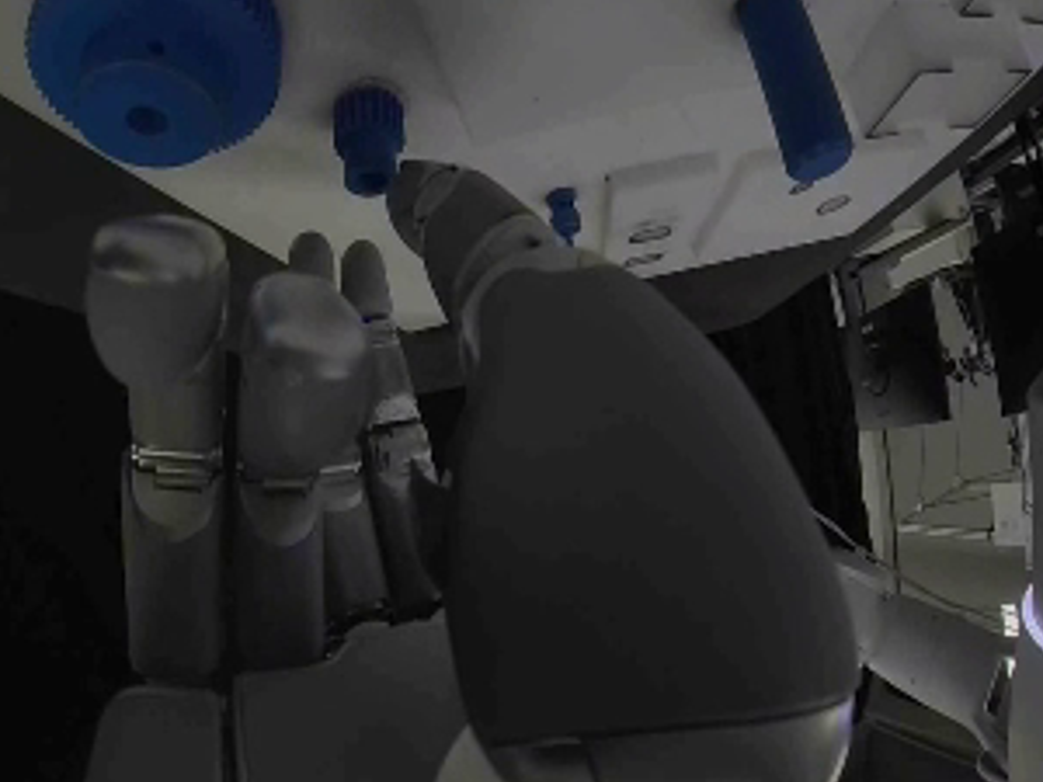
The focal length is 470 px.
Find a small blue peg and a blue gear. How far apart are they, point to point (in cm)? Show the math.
Small blue peg: pixel (370, 137), depth ≈ 12.3 cm
Blue gear: pixel (151, 39), depth ≈ 7.2 cm
Difference across the image ≈ 3.6 cm
Depth difference = 12.3 - 7.2 = 5.1 cm
Total distance = sqrt(difference across the image^2 + depth difference^2) = sqrt(3.6^2 + 5.1^2) = 6.2 cm
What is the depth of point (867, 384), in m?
1.227
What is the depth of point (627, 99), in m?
0.126
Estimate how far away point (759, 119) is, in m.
0.161
